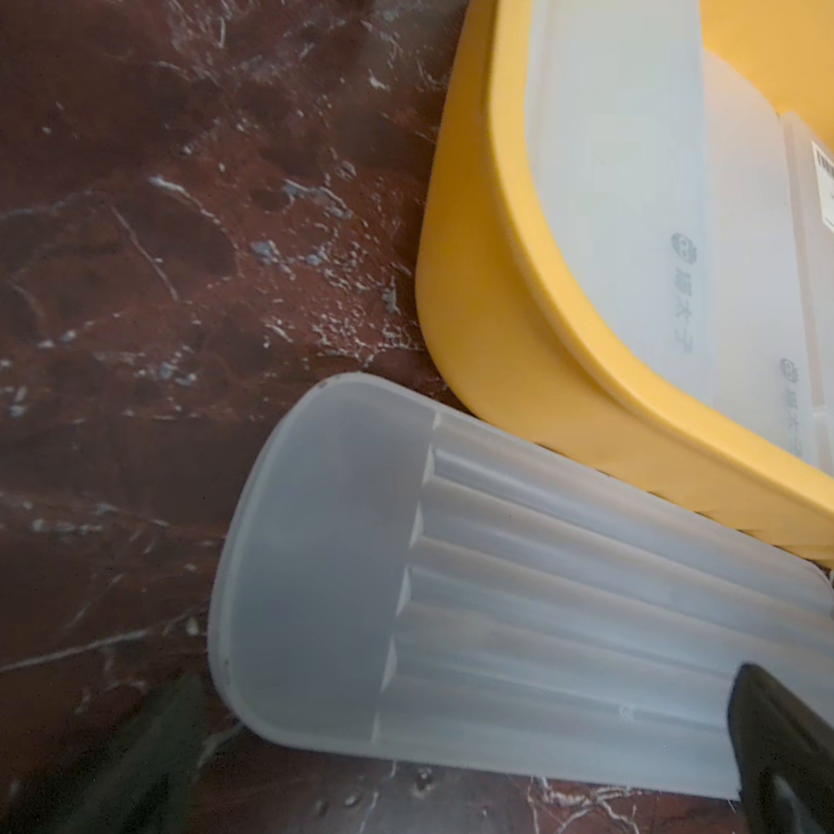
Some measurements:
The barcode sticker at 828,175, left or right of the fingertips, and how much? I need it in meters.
The left/right gap between the gripper fingers and the barcode sticker at 828,175 measures 0.197 meters to the right.

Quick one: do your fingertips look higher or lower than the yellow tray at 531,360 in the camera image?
The fingertips are lower in the camera image.

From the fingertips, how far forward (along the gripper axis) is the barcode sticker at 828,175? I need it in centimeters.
Measured along the approach axis, the fingertips are short of the barcode sticker at 828,175 by 24.3 centimeters.

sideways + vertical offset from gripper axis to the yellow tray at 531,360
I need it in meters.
To line the gripper up with the yellow tray at 531,360 in its own frame, it should move 0.014 meters to the right and 0.042 meters up.

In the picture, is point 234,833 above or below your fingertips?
Point 234,833 appears below the fingertips in the picture.

